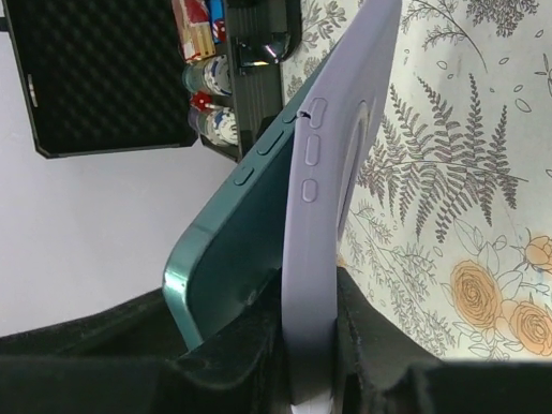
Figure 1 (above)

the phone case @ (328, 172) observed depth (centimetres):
11.5
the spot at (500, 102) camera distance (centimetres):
21.3
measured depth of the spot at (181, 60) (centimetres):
64.1
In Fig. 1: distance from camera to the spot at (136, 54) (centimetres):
63.0
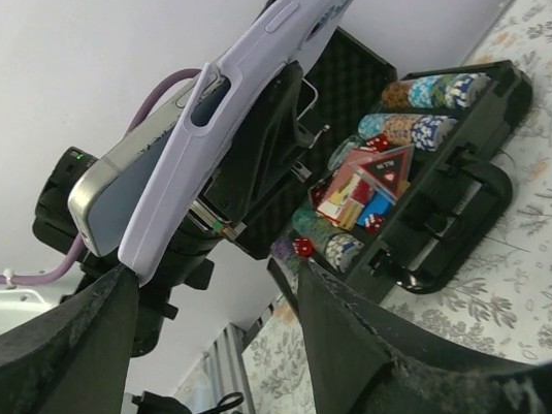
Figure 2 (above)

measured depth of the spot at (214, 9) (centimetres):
63.8
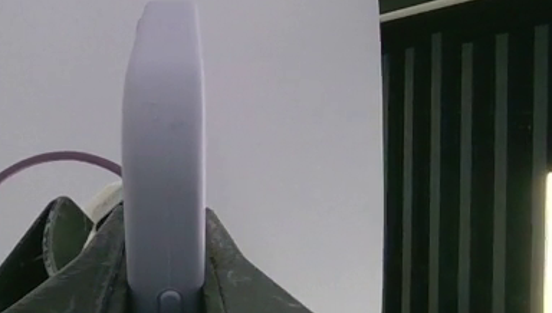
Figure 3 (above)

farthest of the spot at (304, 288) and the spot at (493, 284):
spot at (493, 284)
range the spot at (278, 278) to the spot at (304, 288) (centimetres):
5.0
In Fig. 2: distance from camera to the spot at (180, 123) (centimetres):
12.8
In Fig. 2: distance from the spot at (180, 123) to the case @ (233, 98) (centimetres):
2.0
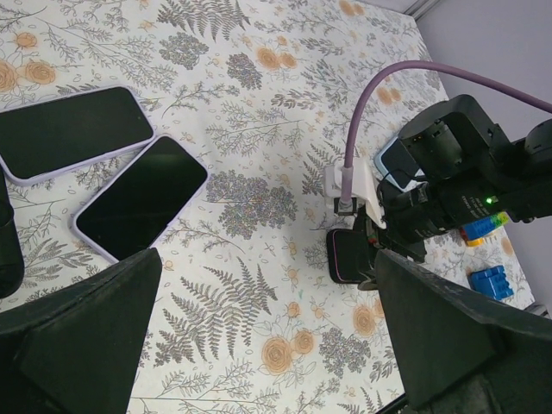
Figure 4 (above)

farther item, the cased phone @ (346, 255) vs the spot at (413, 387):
cased phone @ (346, 255)
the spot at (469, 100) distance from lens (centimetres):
32.8
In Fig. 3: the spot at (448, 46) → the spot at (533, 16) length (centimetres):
37.4
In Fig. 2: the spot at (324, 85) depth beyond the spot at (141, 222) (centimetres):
51.7
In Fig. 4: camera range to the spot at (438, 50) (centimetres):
89.5
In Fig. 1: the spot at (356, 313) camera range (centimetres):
9.9
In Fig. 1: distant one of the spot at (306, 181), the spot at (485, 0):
spot at (485, 0)
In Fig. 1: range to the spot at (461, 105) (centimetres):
23.8
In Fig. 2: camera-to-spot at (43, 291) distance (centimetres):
32.5
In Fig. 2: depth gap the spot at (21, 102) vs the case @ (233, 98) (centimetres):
47.8
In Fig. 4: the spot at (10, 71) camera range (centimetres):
36.3
